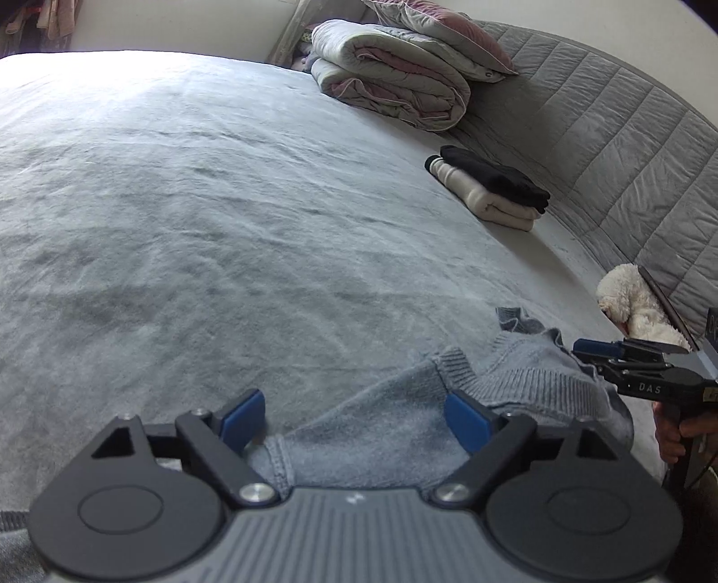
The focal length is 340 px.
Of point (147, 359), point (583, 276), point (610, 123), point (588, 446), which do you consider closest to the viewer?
point (588, 446)

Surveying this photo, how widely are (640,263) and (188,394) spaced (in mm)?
939

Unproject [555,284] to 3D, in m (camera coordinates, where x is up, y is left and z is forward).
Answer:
(0.051, -0.320, 0.463)

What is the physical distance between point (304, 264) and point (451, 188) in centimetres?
41.4

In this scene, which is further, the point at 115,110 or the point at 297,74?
the point at 297,74

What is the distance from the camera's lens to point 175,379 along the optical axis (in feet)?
0.466

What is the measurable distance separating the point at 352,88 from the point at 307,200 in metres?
0.770

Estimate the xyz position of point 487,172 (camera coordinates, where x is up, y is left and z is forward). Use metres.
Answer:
(0.230, -0.214, 0.475)

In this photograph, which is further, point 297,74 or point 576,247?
point 297,74

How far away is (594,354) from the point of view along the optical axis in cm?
25.5

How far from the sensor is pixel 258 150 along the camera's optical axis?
0.368 metres

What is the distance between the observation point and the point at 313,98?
29.23 inches

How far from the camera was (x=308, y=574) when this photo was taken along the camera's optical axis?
40 mm

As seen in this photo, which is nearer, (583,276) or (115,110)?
(115,110)

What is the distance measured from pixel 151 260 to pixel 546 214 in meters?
0.885

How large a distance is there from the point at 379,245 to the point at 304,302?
0.123m

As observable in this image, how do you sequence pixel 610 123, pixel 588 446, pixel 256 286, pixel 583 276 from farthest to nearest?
pixel 610 123, pixel 583 276, pixel 256 286, pixel 588 446

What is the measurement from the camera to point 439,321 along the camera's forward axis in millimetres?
259

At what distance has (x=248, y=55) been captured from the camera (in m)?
1.688

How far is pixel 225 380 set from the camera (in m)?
0.154

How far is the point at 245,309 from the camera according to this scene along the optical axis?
19.1 centimetres

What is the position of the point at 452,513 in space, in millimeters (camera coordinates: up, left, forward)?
(-37, -18, 53)

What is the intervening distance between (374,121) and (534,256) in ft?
1.757
